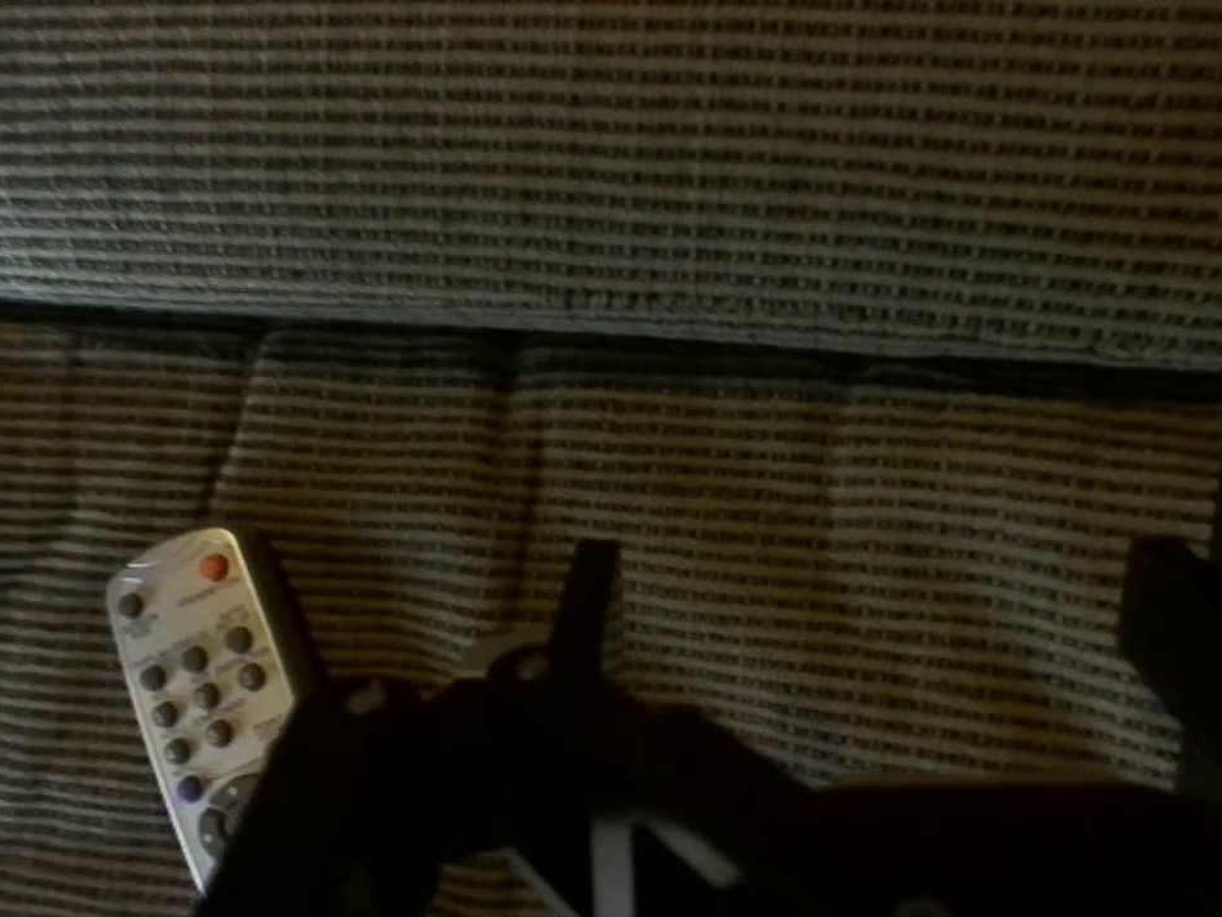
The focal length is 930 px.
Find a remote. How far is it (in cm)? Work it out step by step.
Location: (213, 641)
Endpoints: (141, 729), (320, 669)
Size in the image = sqrt((320 - 141)^2 + (729 - 669)^2) = 189 px
Actual size ≈ 5.2 cm
Distance from the camera = focal length * actual size / size in the image = 930 * 5.2 / 189 = 25.6 cm
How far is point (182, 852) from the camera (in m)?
0.273
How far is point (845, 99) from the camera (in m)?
0.191
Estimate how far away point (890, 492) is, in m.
0.219
